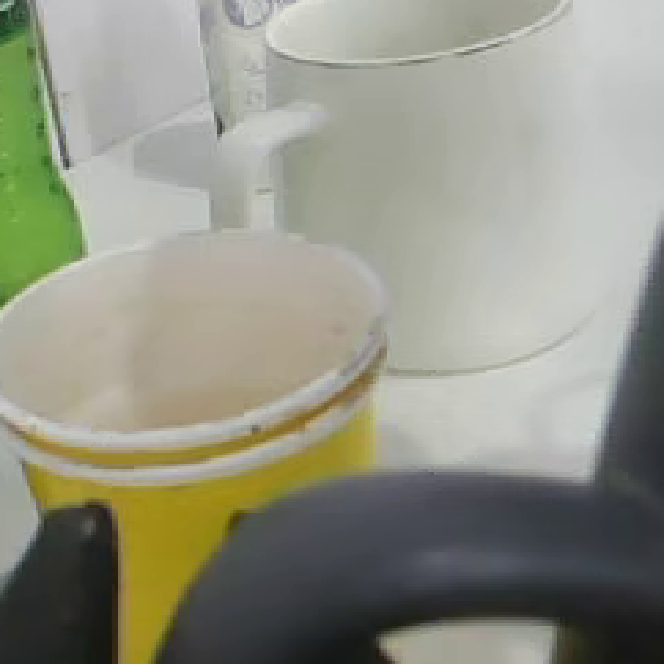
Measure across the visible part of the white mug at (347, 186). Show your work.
True span ≈ 10.3 cm
Opposite edges: (211, 204), (590, 155)
Span in the image = √((590 − 211)² + (204 − 155)²) = 382 px
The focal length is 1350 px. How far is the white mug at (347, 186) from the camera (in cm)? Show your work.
Depth = focal length × true span ÷ span in the image = 1350 × 10.3 ÷ 382 = 36.4 cm
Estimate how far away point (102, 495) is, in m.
0.208
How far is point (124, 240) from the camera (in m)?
0.480
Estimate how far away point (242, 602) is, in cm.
8.4
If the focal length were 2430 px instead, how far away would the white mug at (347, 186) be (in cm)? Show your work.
Depth = focal length × true span ÷ span in the image = 2430 × 10.3 ÷ 382 = 65.5 cm
